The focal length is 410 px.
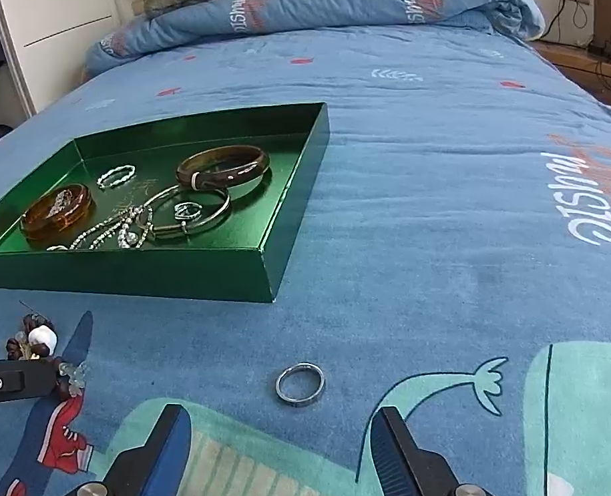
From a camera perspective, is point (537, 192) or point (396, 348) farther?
point (537, 192)

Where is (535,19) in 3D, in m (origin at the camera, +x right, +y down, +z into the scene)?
(0.721, -0.745, 1.000)

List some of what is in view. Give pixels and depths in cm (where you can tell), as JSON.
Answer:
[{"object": "small silver ring", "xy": [299, 384]}, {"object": "bracelet", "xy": [37, 342]}, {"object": "tray", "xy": [131, 272], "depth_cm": 21.6}]

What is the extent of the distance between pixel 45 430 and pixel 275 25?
1293mm

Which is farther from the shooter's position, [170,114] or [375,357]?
[170,114]

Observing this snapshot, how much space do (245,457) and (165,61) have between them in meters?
1.18

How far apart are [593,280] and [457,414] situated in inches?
4.83

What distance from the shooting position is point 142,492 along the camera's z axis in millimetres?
69

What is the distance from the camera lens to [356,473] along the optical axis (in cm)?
13.3

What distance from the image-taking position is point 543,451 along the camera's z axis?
0.12 metres

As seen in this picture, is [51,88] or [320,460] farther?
[51,88]

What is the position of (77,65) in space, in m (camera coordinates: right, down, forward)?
(-1.007, -0.877, 1.542)

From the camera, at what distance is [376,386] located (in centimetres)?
16.2

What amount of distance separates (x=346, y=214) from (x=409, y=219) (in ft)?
0.13

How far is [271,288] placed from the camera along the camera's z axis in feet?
0.67

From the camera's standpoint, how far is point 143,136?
40.7 cm

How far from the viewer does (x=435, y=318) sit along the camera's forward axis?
187 mm

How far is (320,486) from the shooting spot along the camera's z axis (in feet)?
0.43
